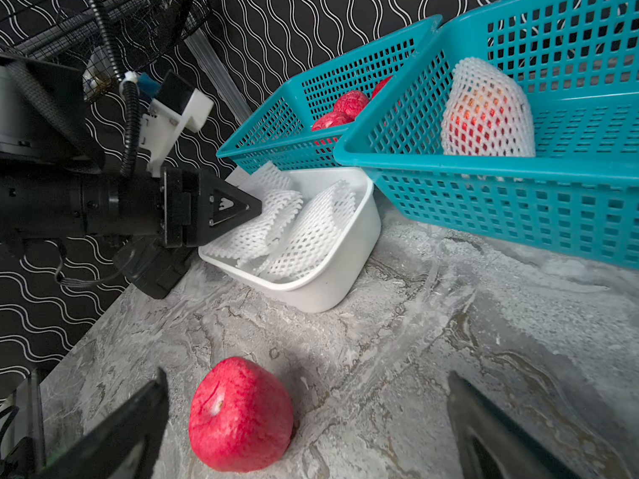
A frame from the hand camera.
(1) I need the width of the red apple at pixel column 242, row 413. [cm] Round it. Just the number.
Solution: 8
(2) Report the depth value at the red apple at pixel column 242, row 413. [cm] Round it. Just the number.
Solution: 19
